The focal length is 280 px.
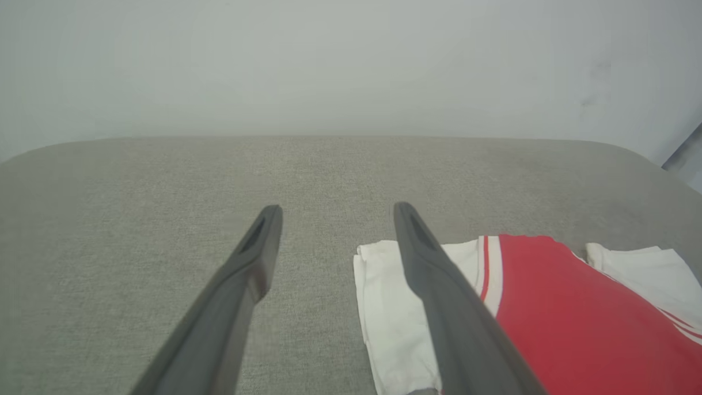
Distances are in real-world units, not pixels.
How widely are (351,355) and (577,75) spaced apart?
2.615 feet

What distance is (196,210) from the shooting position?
0.290 m

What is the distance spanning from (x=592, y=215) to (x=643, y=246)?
0.199 ft

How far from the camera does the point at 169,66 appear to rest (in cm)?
49.4

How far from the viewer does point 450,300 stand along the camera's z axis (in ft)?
0.219

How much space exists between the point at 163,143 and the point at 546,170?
1.865 ft

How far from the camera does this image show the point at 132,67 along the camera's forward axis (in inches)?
19.08

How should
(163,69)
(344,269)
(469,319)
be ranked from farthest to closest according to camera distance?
(163,69) > (344,269) > (469,319)

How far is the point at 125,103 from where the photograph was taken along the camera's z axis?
0.523m

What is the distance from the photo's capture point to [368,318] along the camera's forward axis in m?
0.222

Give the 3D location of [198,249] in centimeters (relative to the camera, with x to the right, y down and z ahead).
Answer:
(-13.8, 4.7, 25.4)

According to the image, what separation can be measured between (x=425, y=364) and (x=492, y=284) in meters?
0.082

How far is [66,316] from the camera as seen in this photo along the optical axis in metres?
0.200

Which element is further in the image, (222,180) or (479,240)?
(222,180)

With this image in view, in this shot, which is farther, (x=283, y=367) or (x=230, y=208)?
(x=230, y=208)

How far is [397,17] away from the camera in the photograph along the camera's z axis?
0.503 meters

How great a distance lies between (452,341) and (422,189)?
29.7cm

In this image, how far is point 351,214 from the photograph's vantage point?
0.997ft

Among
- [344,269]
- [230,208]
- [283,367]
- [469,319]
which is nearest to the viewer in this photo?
[469,319]

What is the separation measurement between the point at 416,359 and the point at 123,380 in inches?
7.80

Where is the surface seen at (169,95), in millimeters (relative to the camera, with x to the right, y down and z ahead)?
(-348, -195, 527)

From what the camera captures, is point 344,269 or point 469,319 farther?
point 344,269

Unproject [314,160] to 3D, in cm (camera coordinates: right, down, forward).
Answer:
(-5.0, -5.1, 38.5)
